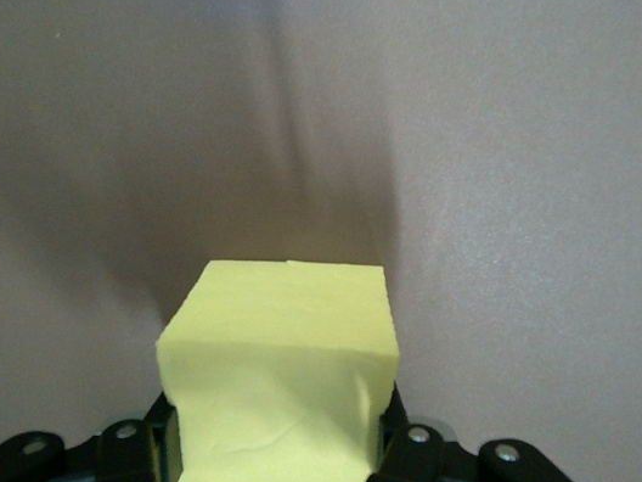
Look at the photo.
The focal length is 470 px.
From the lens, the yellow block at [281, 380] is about 4.8 inches away.
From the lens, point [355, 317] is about 5.4 inches away.
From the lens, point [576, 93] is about 5.9 inches away.
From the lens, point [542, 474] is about 4.0 inches away.
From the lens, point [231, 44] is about 5.9 inches away.
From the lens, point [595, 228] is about 6.4 inches away.
